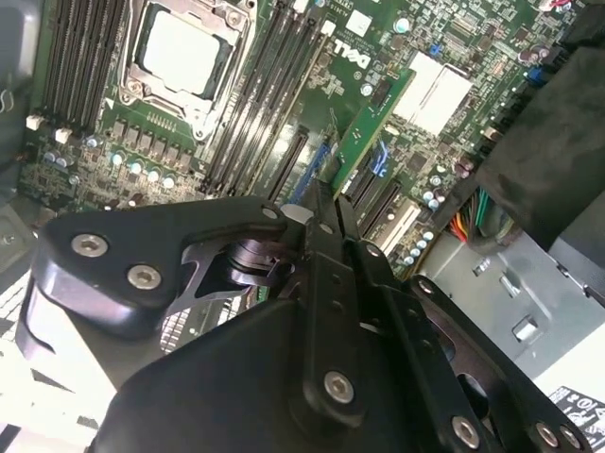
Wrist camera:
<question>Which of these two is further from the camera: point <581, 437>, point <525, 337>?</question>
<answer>The farther one is point <525, 337>.</answer>
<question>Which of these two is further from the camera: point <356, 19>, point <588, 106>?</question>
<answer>The farther one is point <356, 19>.</answer>
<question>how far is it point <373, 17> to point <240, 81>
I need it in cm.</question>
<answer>Just about 9.6 cm.</answer>
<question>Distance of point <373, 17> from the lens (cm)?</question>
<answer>Estimated at 23.7 cm.</answer>
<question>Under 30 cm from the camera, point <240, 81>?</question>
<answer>yes</answer>
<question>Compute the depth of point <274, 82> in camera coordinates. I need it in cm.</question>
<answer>25.6 cm, roughly.</answer>
